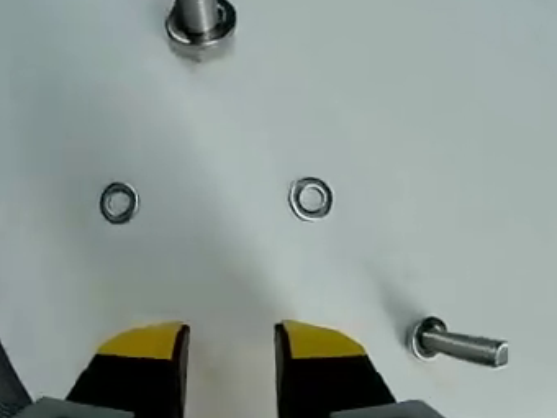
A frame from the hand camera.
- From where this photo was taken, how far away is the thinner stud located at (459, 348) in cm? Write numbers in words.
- twelve centimetres
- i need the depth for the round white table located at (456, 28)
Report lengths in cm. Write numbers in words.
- nineteen centimetres
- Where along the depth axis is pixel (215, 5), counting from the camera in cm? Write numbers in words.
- fourteen centimetres
